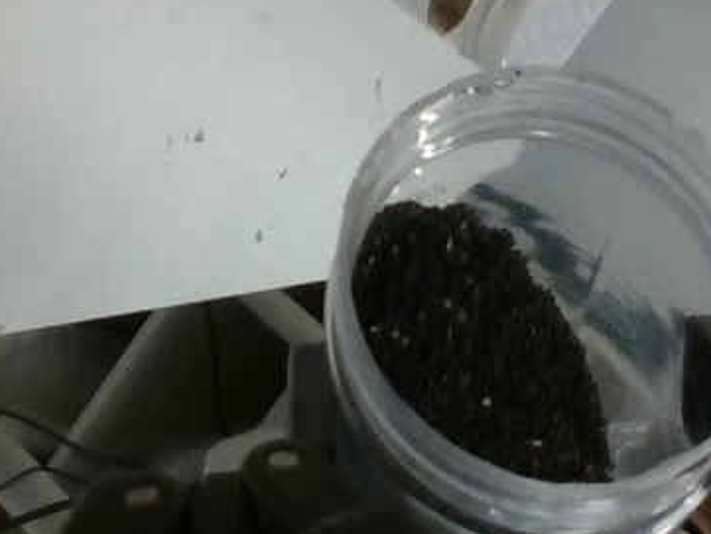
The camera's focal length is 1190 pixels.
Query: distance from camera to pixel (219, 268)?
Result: From the viewpoint of this photo, pixel (219, 268) is 625 mm away.
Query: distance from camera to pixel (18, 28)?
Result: From the viewpoint of this photo, pixel (18, 28) is 376 mm away.
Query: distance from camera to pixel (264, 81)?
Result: From the viewpoint of this photo, pixel (264, 81) is 523 mm away.
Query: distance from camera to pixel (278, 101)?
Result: From the viewpoint of this photo, pixel (278, 101) is 547 mm away.
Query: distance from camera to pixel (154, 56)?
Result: From the viewpoint of this photo, pixel (154, 56) is 444 mm away.
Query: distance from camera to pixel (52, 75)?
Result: From the viewpoint of this photo, pixel (52, 75) is 404 mm away.
